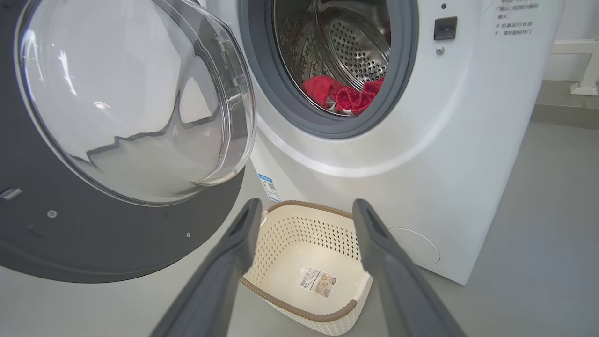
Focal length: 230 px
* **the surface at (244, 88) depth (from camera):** 34.9 centimeters
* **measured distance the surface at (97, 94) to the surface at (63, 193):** 9.3 centimeters
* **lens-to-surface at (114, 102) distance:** 21.0 centimeters
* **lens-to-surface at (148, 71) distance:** 22.8 centimeters
